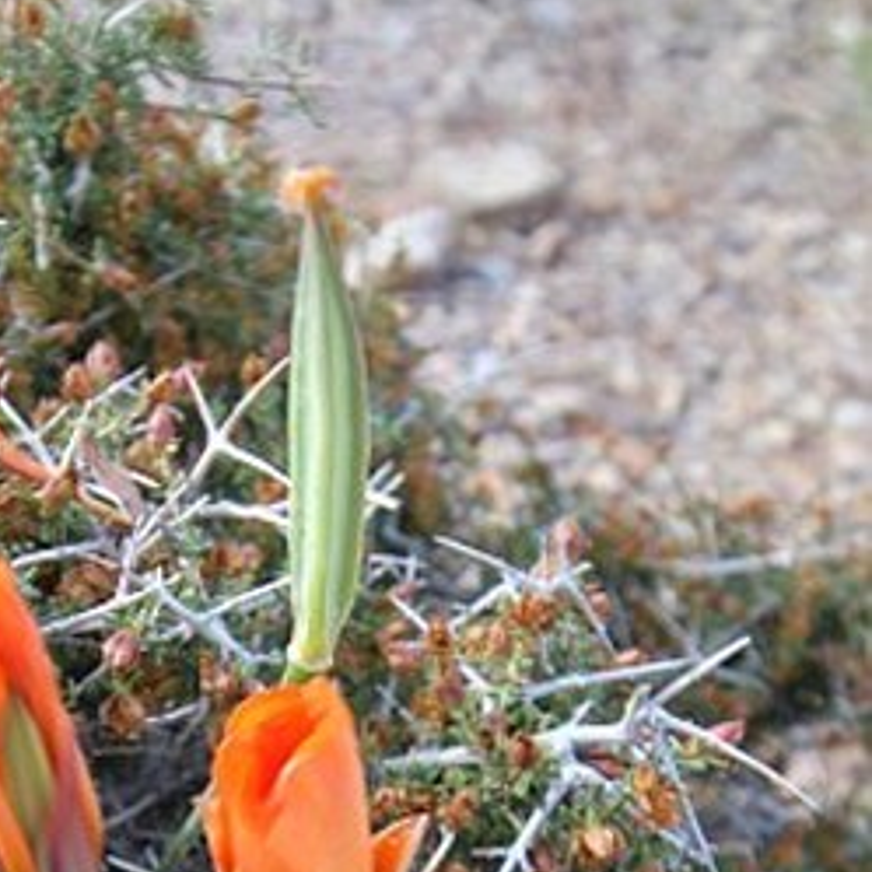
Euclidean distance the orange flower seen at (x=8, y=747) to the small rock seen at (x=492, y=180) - 64.9 cm
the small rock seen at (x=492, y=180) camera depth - 102.8 cm
